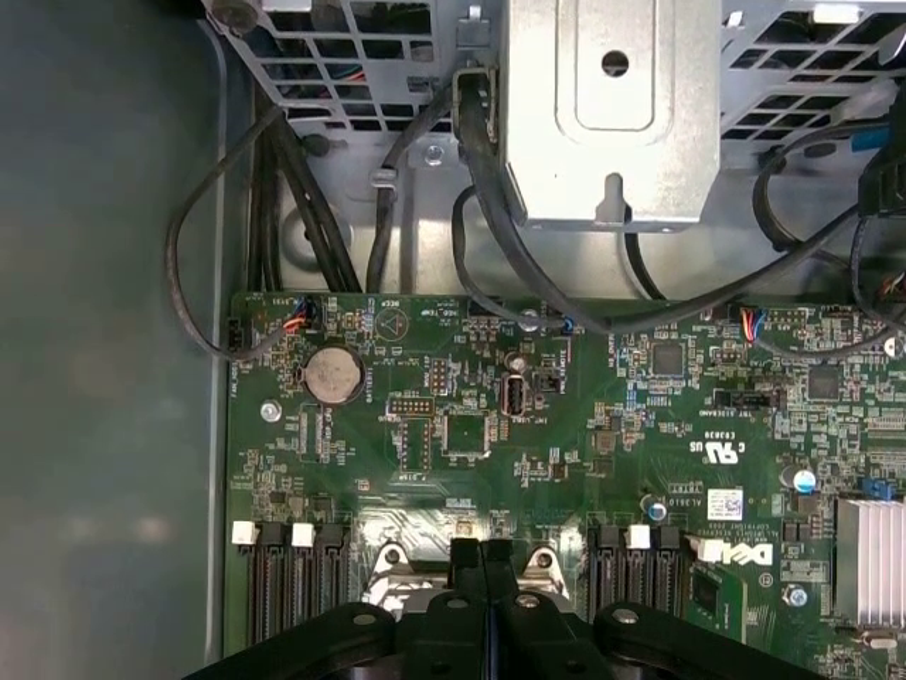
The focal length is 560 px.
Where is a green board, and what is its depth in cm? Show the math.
Position in the image: (681, 417)
Opposite edges: (226, 471), (846, 495)
Size in pixels = √((846 − 226)² + (495 − 471)²) = 620 px
Real size ≈ 22.9 cm
Distance = focal length × real size ÷ size in pixels = 560 × 22.9 ÷ 620 = 20.7 cm
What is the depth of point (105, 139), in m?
0.14
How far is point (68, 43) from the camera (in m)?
0.12
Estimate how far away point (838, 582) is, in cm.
20.2
